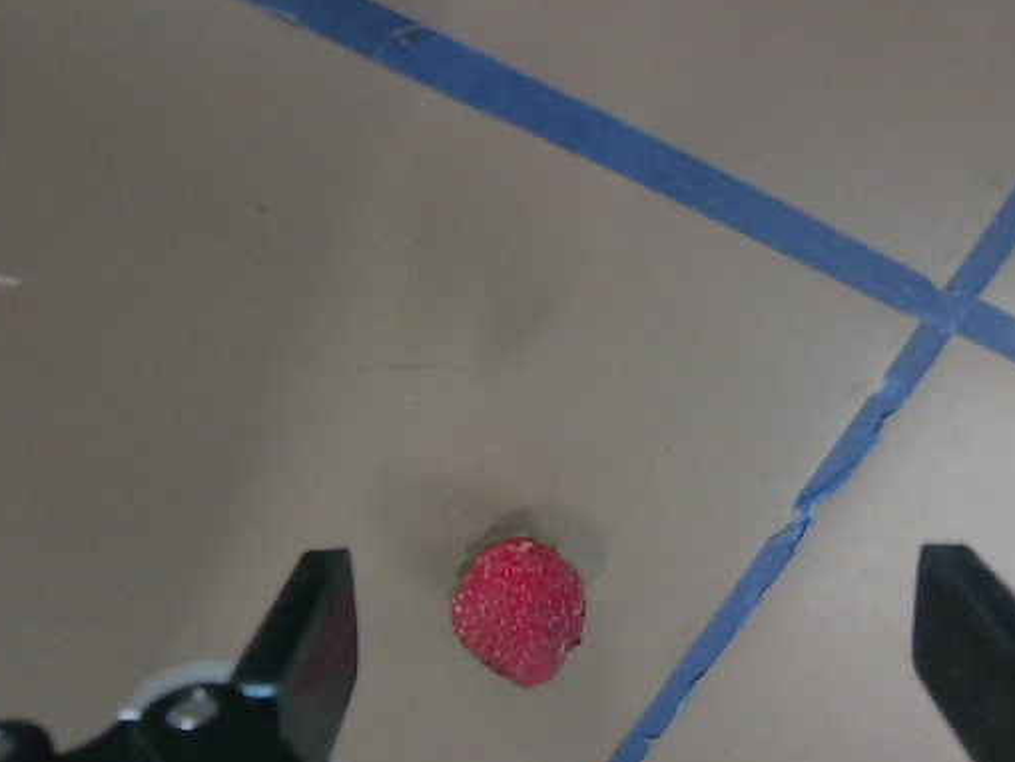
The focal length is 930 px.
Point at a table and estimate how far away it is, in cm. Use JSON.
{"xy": [210, 224], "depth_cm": 18.1}
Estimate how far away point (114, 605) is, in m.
0.218
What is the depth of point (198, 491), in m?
0.207
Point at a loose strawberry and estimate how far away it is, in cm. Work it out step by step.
Location: (521, 609)
Opposite edges: (465, 563), (573, 649)
Apparent size = sqrt((573 - 465)**2 + (649 - 563)**2) = 138 px
Actual size ~ 3.2 cm
Depth = focal length * actual size / apparent size = 930 * 3.2 / 138 = 21.6 cm
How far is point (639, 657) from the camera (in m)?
0.254
